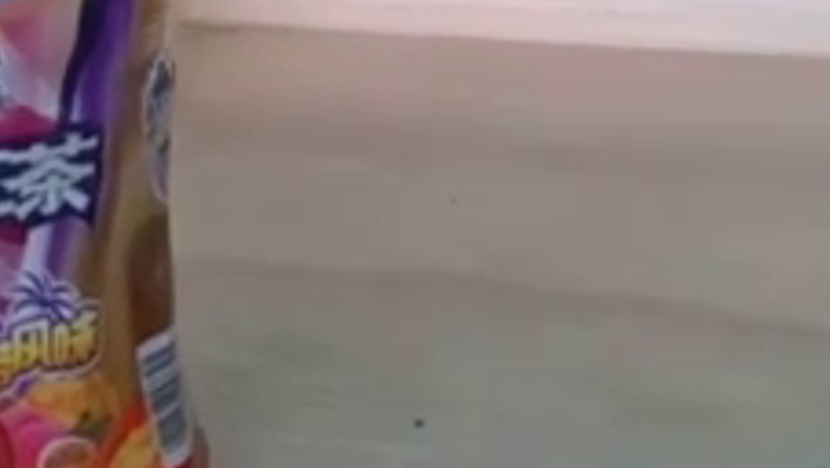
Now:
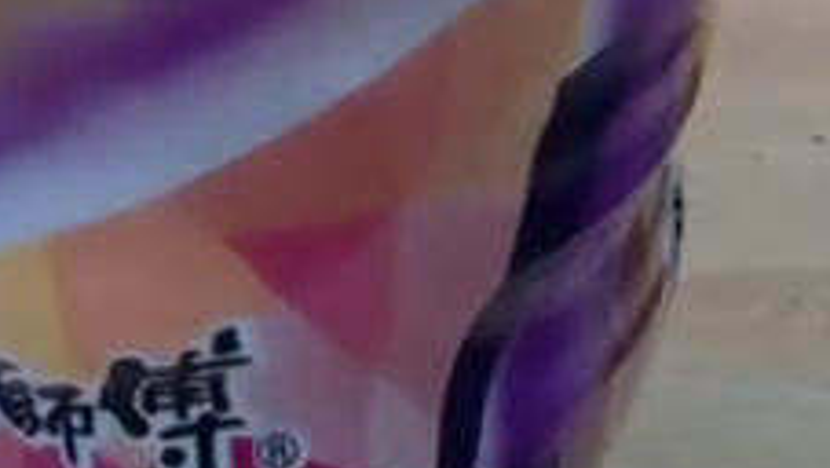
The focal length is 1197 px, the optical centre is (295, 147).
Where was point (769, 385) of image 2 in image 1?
[373, 322]
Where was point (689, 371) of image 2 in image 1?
[328, 314]
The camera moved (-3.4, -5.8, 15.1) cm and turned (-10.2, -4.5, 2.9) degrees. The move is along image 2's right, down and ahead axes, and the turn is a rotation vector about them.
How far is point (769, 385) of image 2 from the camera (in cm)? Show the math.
In image 1: (373, 322)
Lens distortion: small
With the camera's turn undone = (373, 322) rotated by (10.2, 4.5, -2.9) degrees = (470, 102)
Disparity in x = 470 − 769 = -299 px
Pixels from centre = 470 − 295 = 175 px
Depth = (focal length × move right − pixels from centre × move ahead) ÷ disparity = (1197 × (-3.4) − 175 × 15.1) ÷ (-299) = (-4069.8 − 2642.5) ÷ (-299) = -6712.3 ÷ (-299) = 22.4 cm
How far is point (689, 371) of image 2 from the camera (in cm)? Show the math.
In image 1: (328, 314)
Lens distortion: small
With the camera's turn undone = (328, 314) rotated by (10.2, 4.5, -2.9) degrees = (425, 96)
Disparity in y = 96 − 371 = -275 px
Pixels from centre = 96 − 147 = -51 px
Depth = (focal length × move down − pixels from centre × move ahead) ÷ disparity = (1197 × (-5.8) − (-51) × 15.1) ÷ (-275) = (-6942.6 − (-770.1)) ÷ (-275) = -6172.5 ÷ (-275) = 22.4 cm
